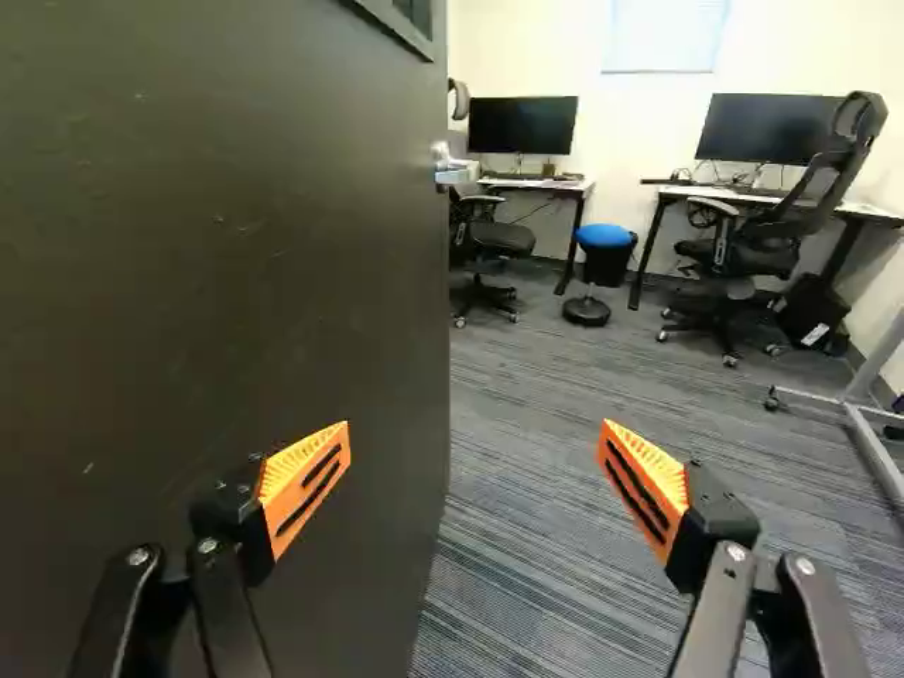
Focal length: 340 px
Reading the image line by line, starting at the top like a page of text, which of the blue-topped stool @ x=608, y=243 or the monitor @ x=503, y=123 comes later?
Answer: The blue-topped stool
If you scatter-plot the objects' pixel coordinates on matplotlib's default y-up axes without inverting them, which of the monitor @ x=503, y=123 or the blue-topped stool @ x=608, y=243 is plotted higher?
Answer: The blue-topped stool
